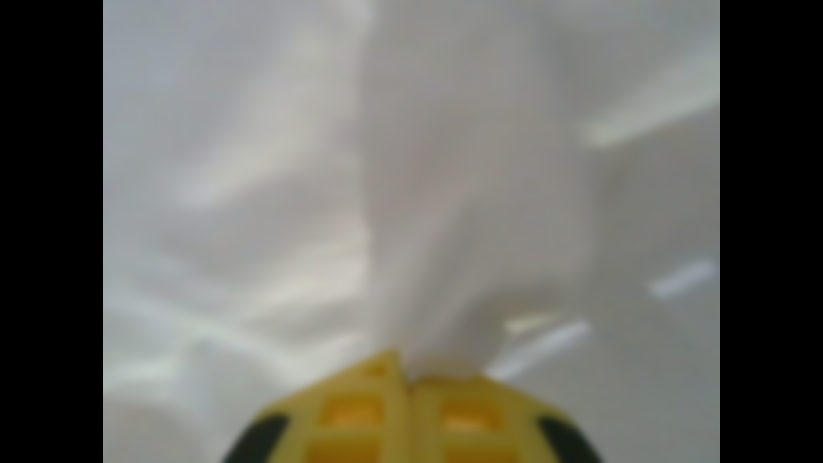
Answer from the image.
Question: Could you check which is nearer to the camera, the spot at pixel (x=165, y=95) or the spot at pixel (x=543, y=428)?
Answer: the spot at pixel (x=543, y=428)

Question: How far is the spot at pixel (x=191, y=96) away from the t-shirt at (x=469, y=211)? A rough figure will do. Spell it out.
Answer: ten centimetres

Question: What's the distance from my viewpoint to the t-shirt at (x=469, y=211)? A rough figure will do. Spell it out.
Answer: twelve centimetres

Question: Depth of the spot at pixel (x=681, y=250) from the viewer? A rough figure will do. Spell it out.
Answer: eleven centimetres

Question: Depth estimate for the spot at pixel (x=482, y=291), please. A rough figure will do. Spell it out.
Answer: twelve centimetres

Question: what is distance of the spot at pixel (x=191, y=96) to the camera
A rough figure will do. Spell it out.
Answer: fourteen centimetres

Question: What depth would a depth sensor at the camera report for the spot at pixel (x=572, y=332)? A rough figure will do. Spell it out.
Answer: thirteen centimetres

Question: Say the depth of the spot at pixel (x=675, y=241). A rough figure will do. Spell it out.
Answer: eleven centimetres

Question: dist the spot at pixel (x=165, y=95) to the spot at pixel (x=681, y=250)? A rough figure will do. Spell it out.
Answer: eighteen centimetres

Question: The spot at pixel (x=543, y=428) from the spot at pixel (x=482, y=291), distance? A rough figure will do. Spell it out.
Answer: six centimetres

